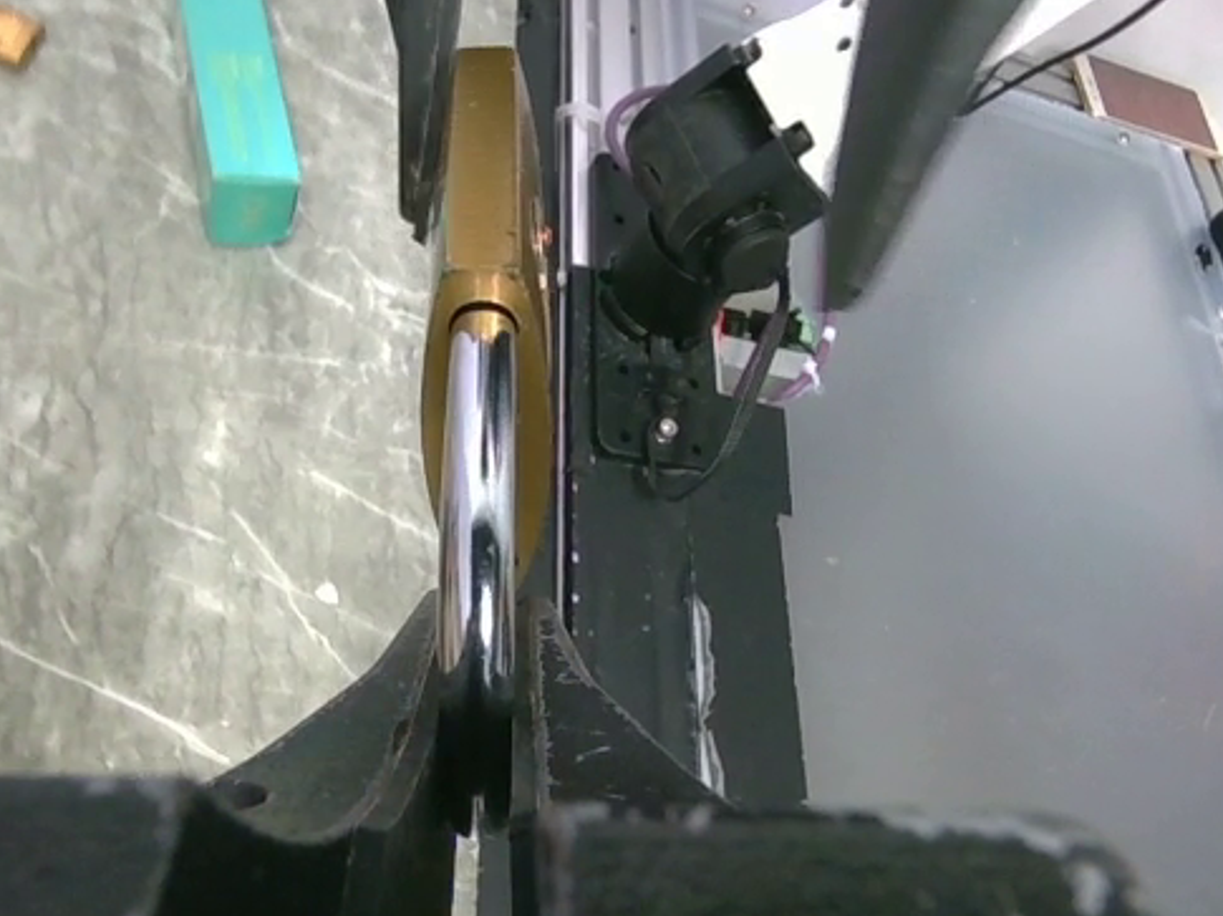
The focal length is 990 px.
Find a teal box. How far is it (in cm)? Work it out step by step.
Pixel: (240, 109)
Endpoints: (189, 73), (276, 62)
Span in the image = √((276 − 189)² + (73 − 62)²) = 88 px
Real span ≈ 4.2 cm
Distance from the camera = focal length × real span ÷ span in the image = 990 × 4.2 ÷ 88 = 47.2 cm
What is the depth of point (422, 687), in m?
0.103
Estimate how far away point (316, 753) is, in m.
0.086
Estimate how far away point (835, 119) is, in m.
0.402
